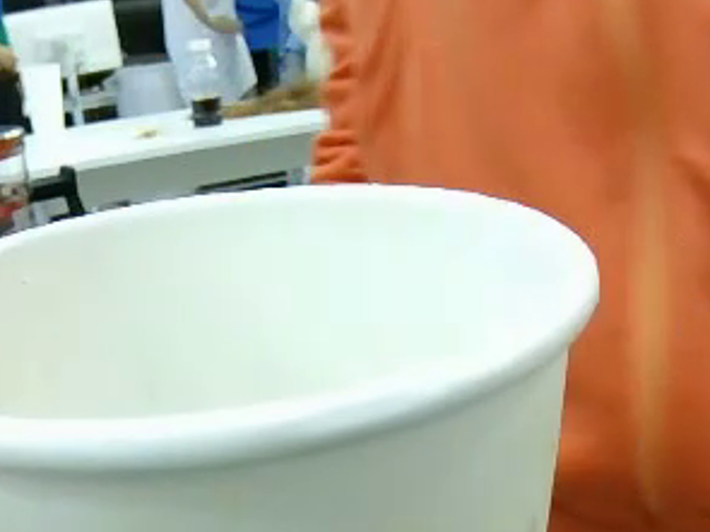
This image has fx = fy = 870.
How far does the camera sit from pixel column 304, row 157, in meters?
1.814 meters
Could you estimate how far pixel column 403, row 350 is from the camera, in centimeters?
13.2 centimeters
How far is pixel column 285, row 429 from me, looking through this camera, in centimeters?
6.2 centimeters
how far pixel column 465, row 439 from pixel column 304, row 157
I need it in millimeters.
1763 millimeters
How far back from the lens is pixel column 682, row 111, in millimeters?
248 millimeters
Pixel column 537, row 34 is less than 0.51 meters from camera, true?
yes
